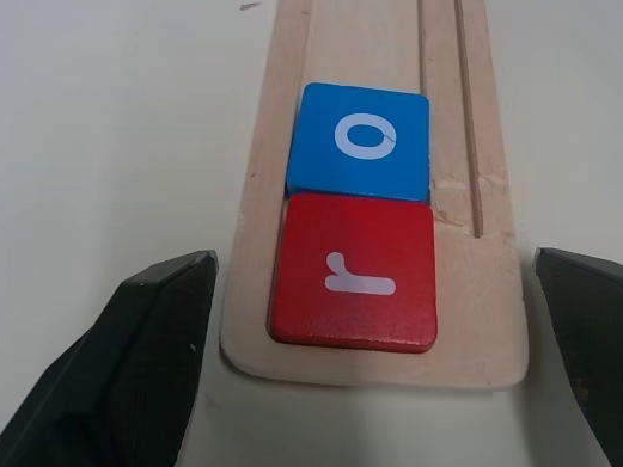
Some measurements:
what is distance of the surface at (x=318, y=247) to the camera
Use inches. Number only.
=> 3.7
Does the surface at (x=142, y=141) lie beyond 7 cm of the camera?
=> Yes.
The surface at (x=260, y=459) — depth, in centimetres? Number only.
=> 8.6
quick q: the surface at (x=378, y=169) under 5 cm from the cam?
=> No.
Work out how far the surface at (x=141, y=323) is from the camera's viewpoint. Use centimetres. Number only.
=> 7.2
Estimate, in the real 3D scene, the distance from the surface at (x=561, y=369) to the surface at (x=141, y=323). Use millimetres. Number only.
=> 80
